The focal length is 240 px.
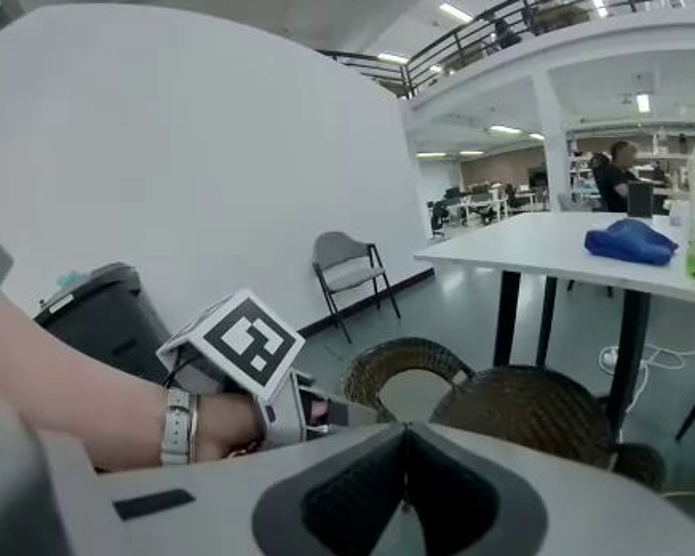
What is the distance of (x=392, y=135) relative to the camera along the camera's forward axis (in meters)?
2.243

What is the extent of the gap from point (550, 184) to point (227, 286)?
3.636 m

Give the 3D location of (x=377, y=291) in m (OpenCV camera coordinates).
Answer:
(0.285, 0.128, 2.292)

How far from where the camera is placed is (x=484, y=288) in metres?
1.923

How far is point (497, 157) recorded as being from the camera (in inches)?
194.57

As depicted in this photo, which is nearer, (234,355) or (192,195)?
(234,355)

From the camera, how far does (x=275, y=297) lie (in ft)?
6.316

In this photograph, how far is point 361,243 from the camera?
6.709ft

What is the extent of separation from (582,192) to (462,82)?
238.0 cm

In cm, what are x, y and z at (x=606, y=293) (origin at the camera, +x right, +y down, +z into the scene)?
(189.5, 6.0, 115.2)

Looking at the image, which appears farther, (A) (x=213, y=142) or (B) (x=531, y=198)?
(B) (x=531, y=198)

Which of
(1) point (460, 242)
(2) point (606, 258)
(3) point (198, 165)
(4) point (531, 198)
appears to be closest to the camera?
(2) point (606, 258)

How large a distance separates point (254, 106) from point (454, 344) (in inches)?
87.23

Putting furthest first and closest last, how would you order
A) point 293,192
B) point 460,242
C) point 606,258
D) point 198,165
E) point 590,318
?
point 293,192, point 198,165, point 590,318, point 460,242, point 606,258

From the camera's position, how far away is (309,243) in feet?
6.587

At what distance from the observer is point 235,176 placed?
1696 mm

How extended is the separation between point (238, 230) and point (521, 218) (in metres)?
1.750

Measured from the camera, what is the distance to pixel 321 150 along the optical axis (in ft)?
6.424

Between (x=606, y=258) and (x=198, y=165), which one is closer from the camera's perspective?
(x=606, y=258)

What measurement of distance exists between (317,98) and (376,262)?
1.520 metres

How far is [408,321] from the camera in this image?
5.909 ft

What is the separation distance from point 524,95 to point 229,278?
4.640 meters

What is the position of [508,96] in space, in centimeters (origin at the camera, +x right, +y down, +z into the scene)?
(234.7, -301.3, 284.7)
